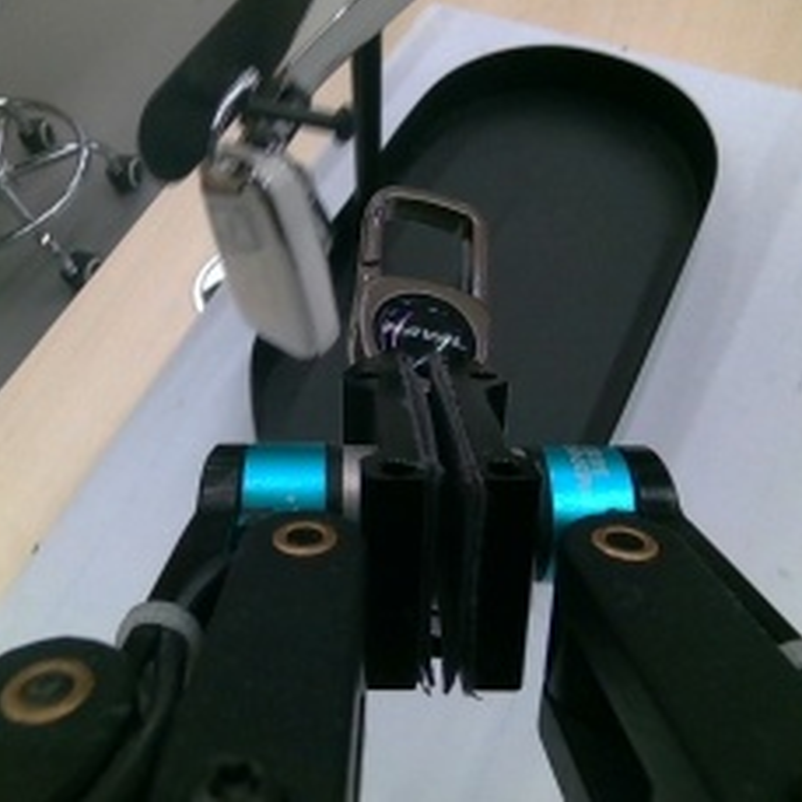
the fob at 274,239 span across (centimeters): 3.2
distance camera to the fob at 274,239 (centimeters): 20.5
